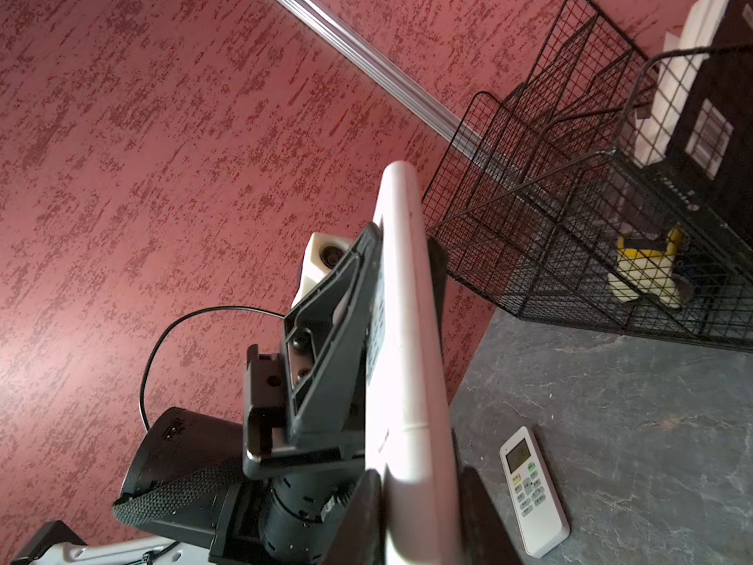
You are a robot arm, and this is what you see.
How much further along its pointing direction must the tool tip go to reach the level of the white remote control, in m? 0.206 m.
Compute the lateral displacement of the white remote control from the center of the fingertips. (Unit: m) Right 0.140 m.
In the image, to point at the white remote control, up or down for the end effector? Down.
